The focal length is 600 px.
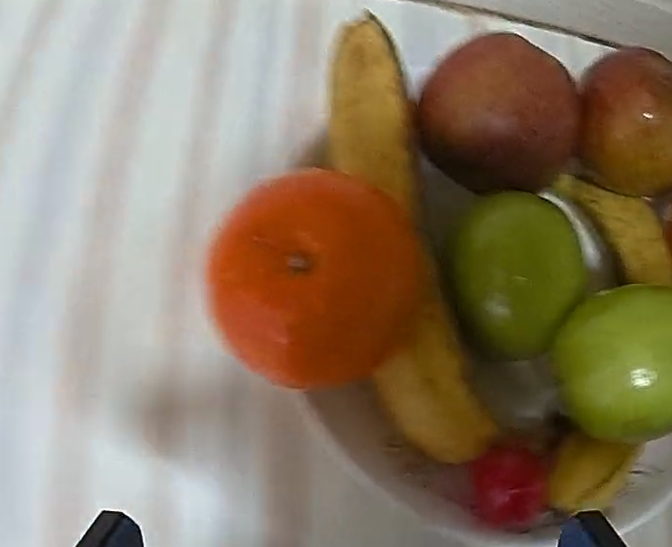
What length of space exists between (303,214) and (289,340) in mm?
31

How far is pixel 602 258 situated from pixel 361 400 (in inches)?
4.69

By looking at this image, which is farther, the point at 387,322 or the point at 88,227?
the point at 88,227

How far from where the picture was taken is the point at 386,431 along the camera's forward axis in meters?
0.189

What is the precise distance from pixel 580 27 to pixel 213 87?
0.211 metres

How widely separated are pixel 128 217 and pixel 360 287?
0.397 feet

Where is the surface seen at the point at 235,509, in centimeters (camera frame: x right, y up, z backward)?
(-3.5, -7.9, -18.8)

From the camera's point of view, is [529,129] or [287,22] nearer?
[529,129]

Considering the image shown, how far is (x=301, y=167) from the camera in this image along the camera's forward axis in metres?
0.210

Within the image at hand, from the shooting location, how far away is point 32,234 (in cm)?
21.5

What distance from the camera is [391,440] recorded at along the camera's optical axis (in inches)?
7.37

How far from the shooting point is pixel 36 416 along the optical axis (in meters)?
0.189

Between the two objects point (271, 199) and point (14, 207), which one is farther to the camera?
point (14, 207)

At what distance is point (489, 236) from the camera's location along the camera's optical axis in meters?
0.186

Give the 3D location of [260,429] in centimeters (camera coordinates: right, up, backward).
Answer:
(-2.6, -5.4, -20.0)

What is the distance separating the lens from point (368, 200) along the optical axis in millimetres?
151

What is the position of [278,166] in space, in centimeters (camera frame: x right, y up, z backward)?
(-2.3, 4.4, -24.2)

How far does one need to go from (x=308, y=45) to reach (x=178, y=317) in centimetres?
14.6

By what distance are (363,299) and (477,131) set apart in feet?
0.264

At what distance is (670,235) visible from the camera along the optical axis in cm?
21.3

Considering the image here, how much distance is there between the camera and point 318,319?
142 millimetres
